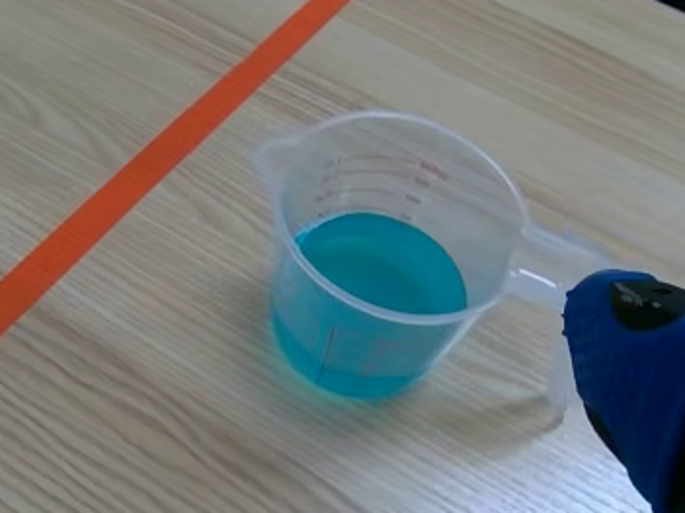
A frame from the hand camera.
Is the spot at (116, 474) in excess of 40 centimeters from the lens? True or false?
false

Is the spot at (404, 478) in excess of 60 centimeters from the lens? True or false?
false

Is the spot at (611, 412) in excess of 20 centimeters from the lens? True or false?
false

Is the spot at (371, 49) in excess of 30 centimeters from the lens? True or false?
true

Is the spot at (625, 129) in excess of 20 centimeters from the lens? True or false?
true

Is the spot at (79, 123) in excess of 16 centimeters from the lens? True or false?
true

